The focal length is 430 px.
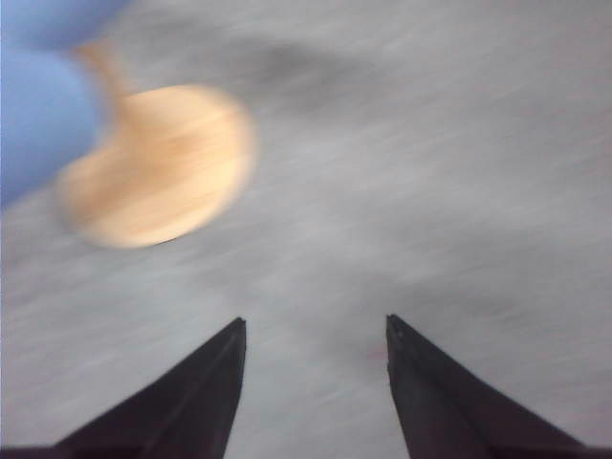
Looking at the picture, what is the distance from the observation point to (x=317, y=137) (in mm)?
364

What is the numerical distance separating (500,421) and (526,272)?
0.809 feet

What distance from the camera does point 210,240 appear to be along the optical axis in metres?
0.336

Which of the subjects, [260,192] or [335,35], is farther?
[335,35]

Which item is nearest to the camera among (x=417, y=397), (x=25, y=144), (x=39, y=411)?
(x=417, y=397)

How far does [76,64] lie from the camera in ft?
0.740

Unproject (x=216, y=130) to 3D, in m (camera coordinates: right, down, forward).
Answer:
(-0.082, -0.082, 0.365)

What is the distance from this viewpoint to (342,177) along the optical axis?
0.344 m

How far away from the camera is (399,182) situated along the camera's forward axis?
336mm

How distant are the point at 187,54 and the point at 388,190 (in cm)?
25.0

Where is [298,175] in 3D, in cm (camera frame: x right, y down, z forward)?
(-1.3, -4.3, 35.1)

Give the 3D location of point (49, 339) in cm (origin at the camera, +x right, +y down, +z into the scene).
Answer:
(-19.3, 8.1, 31.6)

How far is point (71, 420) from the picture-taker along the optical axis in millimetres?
288

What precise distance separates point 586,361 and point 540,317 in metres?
0.035

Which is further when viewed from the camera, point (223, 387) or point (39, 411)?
point (39, 411)

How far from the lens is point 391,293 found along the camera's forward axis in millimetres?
299

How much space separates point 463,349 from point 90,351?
0.256 metres

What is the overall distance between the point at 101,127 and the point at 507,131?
11.36 inches

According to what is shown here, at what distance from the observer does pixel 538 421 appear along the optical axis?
2.93 inches

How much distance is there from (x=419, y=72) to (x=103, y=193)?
285 millimetres

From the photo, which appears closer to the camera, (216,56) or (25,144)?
(25,144)

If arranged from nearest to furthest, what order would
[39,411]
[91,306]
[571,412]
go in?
[571,412], [39,411], [91,306]

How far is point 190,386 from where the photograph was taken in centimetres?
8.5
